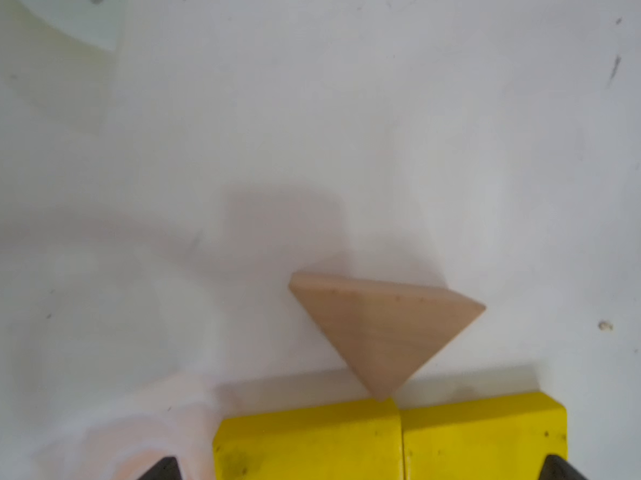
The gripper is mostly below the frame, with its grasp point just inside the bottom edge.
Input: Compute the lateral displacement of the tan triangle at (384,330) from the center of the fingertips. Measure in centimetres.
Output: Right 0.5 centimeters.
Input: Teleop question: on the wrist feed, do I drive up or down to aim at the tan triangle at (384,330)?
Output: Up.
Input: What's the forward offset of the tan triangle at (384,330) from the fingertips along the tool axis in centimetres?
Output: 2.4 centimeters.
